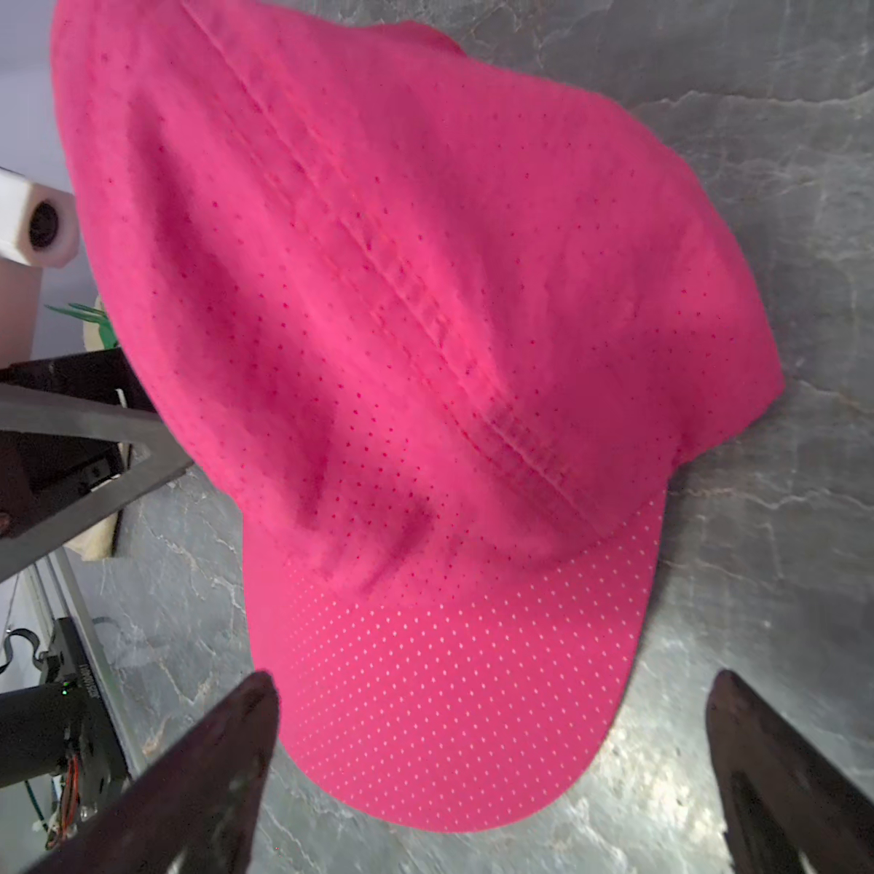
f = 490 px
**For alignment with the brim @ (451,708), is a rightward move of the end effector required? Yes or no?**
No

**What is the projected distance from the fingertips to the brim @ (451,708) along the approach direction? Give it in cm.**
5.1 centimeters

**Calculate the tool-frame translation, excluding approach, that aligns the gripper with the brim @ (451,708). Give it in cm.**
Left: 1.3 centimeters and down: 7.3 centimeters

